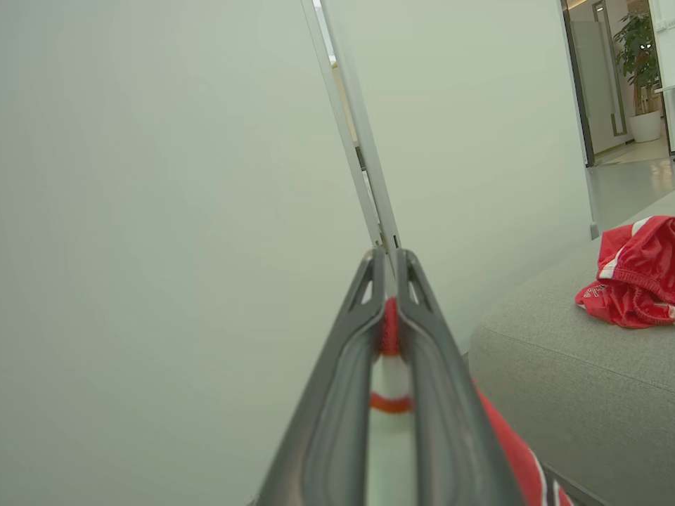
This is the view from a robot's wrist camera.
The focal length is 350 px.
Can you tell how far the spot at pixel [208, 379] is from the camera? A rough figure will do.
28 inches, roughly.

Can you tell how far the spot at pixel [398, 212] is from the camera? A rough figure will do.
34 inches, roughly.

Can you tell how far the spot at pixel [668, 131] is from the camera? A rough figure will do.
115 inches, roughly.

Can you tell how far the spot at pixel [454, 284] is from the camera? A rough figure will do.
38 inches, roughly.

